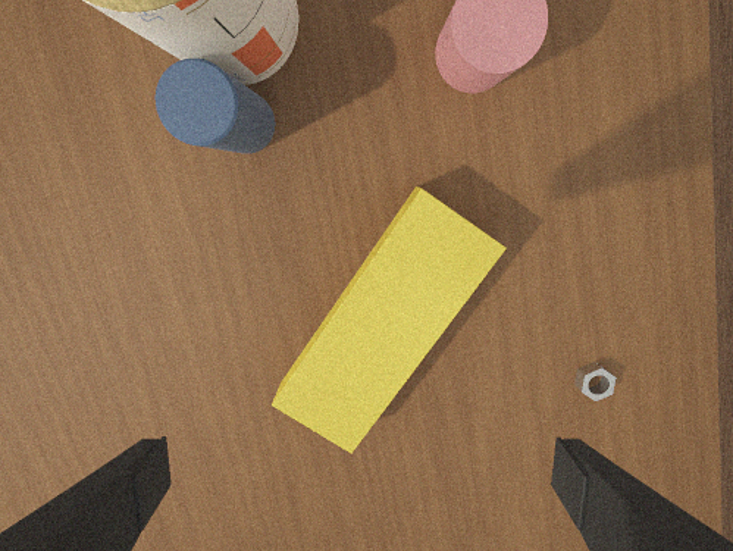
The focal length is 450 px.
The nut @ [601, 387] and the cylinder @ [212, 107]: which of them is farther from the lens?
Looks like the nut.
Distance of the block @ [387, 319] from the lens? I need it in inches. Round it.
I'd estimate 10 inches.
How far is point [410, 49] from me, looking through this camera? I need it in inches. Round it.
Roughly 10 inches.
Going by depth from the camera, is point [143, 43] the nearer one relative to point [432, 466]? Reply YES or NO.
YES
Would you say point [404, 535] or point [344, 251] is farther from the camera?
Point [404, 535] is further away.
